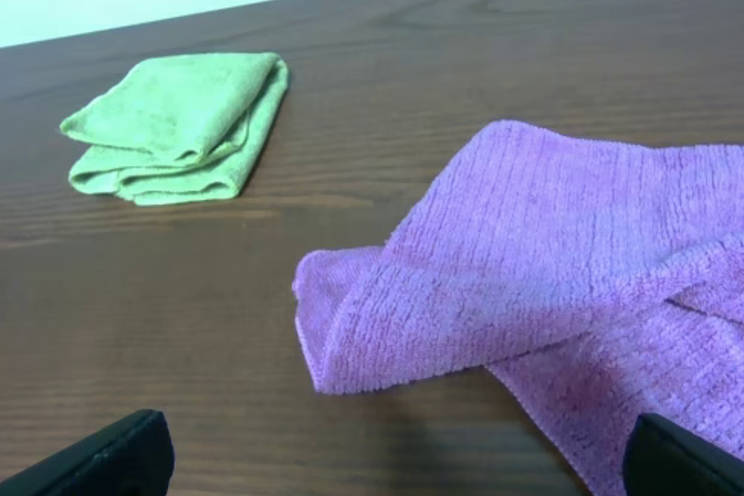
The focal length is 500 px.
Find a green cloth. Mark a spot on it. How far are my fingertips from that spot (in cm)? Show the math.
Where the fingertips would meet: pixel (388, 438), depth ≈ 9.5 cm
Green cloth: pixel (173, 127), depth ≈ 35.7 cm
Ahead = object depth - fingertip depth = 35.7 - 9.5 = 26.2 cm
Right of the fingertips ≈ -15.8 cm
Down from the fingertips ≈ -13.2 cm
Straight-line distance = sqrt(ahead^2 + right^2 + down^2) = sqrt(26.2^2 + (-15.8)^2 + (-13.2)^2) = 33.3 cm
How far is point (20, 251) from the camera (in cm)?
33.9
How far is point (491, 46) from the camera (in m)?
0.408
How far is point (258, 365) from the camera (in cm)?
25.0
